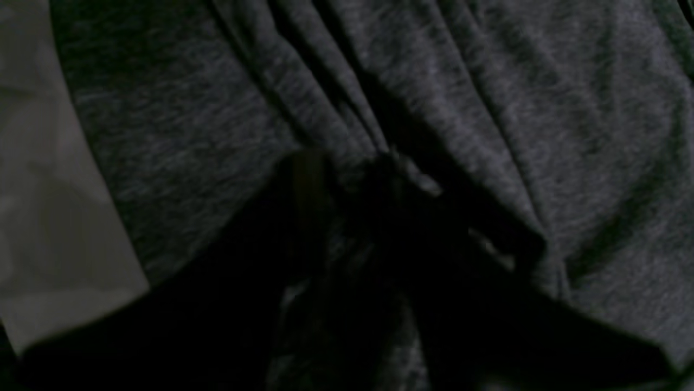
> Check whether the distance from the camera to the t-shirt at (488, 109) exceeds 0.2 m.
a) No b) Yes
a
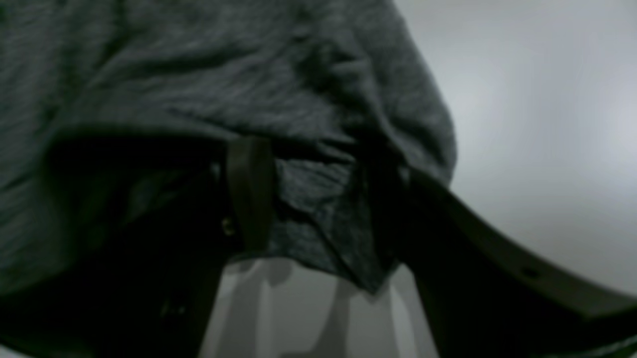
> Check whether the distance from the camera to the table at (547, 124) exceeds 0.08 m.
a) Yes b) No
a
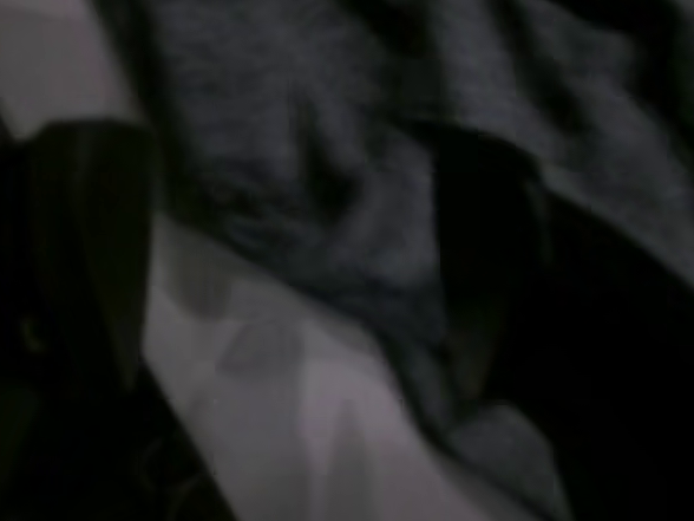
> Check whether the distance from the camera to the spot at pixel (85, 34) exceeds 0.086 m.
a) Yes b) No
a
